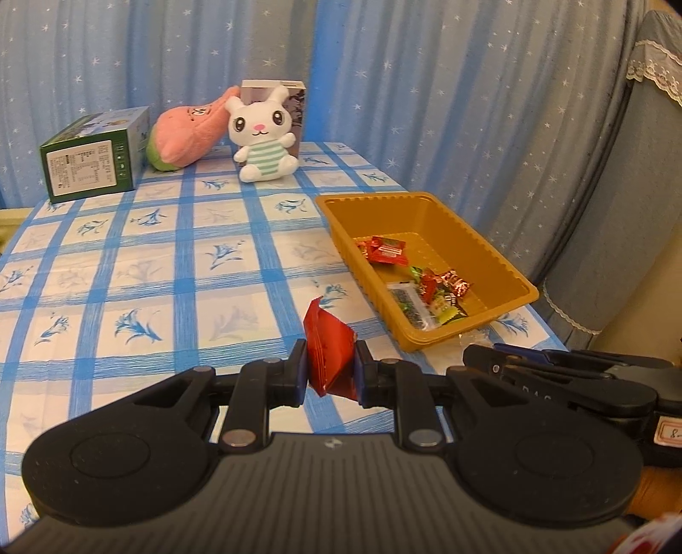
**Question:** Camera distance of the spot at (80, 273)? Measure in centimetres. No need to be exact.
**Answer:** 34 centimetres.

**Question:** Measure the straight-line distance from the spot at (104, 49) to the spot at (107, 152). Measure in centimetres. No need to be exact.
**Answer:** 47 centimetres.

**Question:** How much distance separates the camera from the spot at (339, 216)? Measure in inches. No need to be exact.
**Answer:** 19 inches.

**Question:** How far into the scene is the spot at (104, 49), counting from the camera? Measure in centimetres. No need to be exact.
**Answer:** 55 centimetres.

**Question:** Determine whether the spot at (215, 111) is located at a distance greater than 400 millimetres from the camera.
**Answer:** Yes.

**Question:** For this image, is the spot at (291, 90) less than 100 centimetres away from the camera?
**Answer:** Yes.

